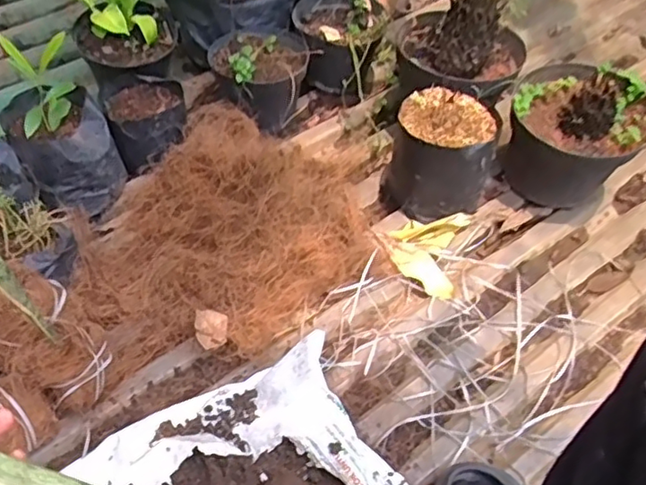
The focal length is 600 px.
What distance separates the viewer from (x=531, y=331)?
35.31 inches

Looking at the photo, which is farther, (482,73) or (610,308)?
(482,73)

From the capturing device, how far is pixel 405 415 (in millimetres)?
796

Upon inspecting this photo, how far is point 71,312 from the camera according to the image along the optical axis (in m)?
0.779

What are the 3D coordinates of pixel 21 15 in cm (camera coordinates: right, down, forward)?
(-62.4, -45.9, 128.4)

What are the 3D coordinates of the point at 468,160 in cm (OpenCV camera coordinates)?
(20.8, -11.4, 92.0)

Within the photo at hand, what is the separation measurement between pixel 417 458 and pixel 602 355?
332 mm

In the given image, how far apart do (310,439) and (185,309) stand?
0.255 meters

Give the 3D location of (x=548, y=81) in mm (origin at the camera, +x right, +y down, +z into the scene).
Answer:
(366, -255, 1067)

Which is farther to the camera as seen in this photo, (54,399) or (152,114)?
(152,114)

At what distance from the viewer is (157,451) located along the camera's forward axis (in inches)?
27.38

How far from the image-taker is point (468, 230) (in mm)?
1013

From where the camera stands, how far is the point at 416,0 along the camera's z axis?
144.6 centimetres

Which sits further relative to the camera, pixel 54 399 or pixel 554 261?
pixel 554 261

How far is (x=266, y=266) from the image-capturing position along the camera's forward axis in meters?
0.817

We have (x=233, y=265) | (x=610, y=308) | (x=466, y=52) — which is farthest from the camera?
(x=466, y=52)

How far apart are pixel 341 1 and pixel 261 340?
0.683 m

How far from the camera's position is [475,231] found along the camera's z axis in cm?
102.0

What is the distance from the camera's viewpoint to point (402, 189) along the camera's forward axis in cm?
98.5

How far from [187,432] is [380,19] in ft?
2.634

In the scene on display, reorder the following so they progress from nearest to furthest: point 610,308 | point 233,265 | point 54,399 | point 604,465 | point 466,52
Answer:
point 604,465, point 54,399, point 233,265, point 610,308, point 466,52

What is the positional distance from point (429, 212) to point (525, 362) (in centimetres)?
27.5

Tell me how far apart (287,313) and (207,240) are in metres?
0.152
